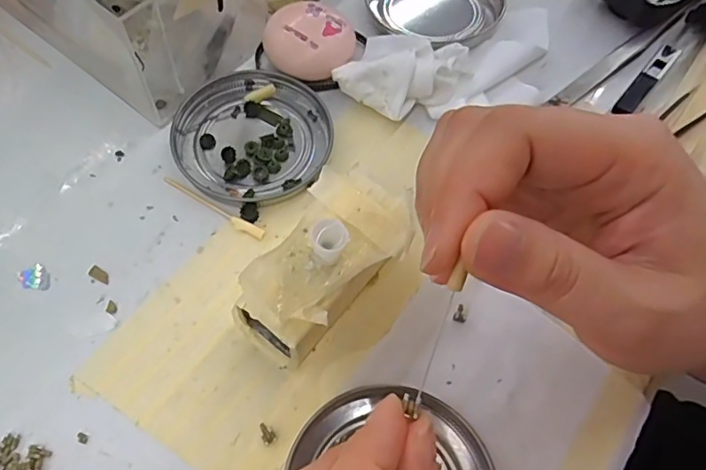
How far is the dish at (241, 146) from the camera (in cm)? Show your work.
Opposite edges: (169, 137), (333, 137)
Physical size ≈ 8.4 cm
Apparent size = 333 − 169 = 164 px
Focal length ≈ 540 px
Depth = focal length × physical size / apparent size = 540 × 8.4 / 164 = 27.7 cm
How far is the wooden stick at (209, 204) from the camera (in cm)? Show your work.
Opposite edges: (165, 181), (264, 236)
Physical size ≈ 5.4 cm
Apparent size = √((264 − 165)² + (236 − 181)²) = 113 px
Depth = focal length × physical size / apparent size = 540 × 5.4 / 113 = 25.8 cm
